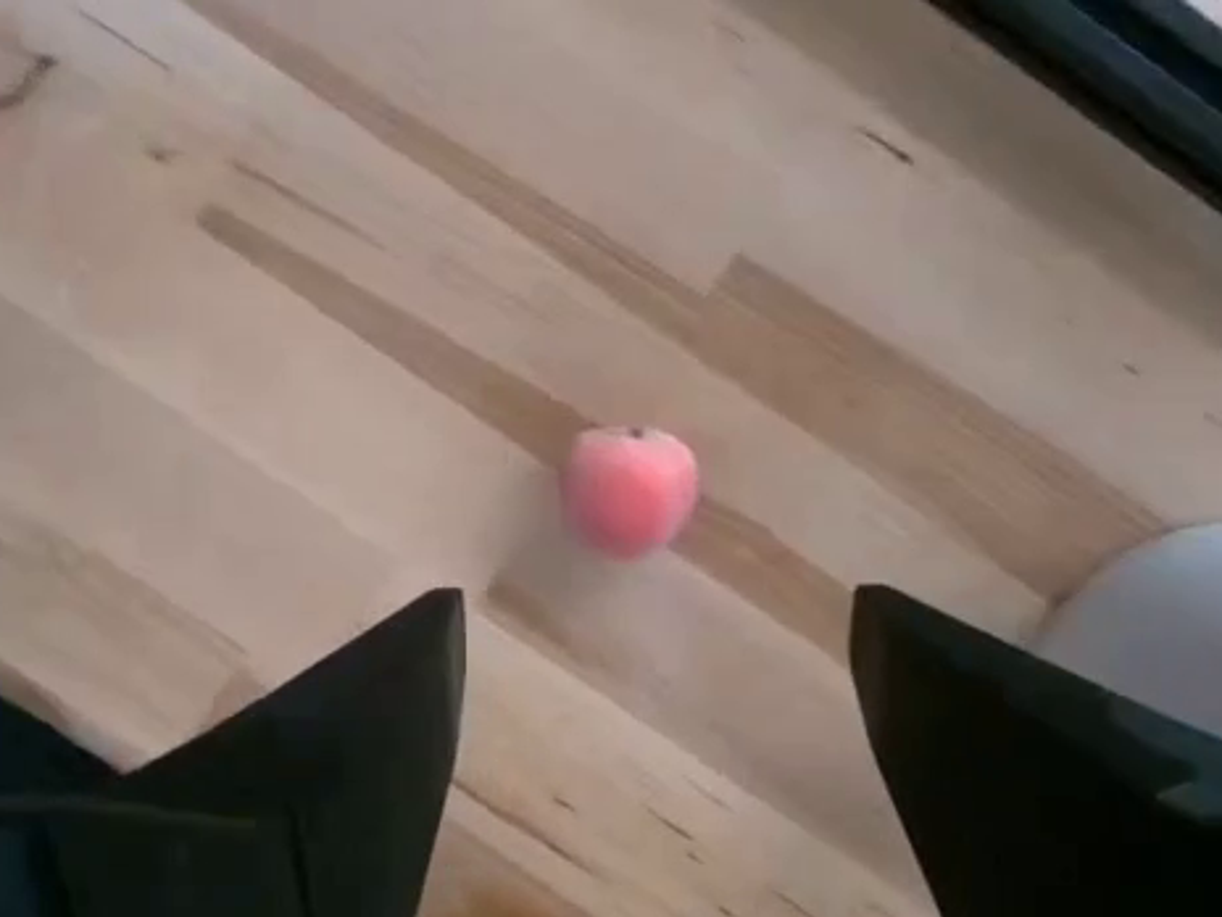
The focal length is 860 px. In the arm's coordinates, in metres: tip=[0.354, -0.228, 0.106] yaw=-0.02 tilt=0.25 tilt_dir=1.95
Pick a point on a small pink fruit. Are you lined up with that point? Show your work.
Small pink fruit: at (628, 494)
Spot straight below the gripper: (671, 504)
Gap right in the picture: about -0.010 m
Gap up in the picture: about 0.003 m
Picture right, in the arm's axes = (cos(yaw), sin(yaw)) = (cos(-0.02), sin(-0.02)) = (1.000, -0.020)
Picture up, in the arm's axes = (-sin(yaw), cos(yaw)) = (0.020, 1.000)
Move = gap right * picture right + gap up * picture up = -0.010 * (1.000, -0.020) + 0.003 * (0.020, 1.000) = (-0.010, 0.003) m
Target = tip + move = (0.354, -0.228) + (-0.010, 0.003) = (0.344, -0.225) m
Distance to move = sqrt((-0.010)^2 + 0.003^2) = 0.010 m
Lined up (within 0.02 m)? 0.010 < 0.02, so yes
